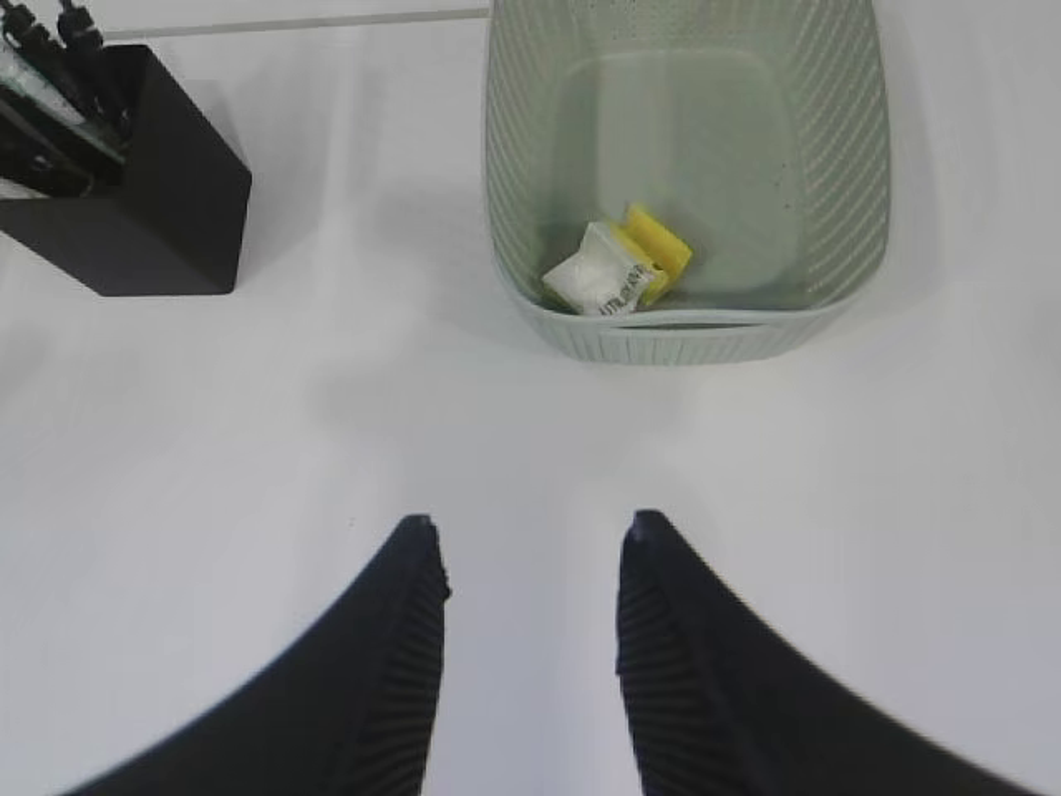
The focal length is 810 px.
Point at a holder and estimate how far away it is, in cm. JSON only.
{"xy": [159, 232], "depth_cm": 35.7}
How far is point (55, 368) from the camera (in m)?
0.419
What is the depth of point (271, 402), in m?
0.400
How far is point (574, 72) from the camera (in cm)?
43.4
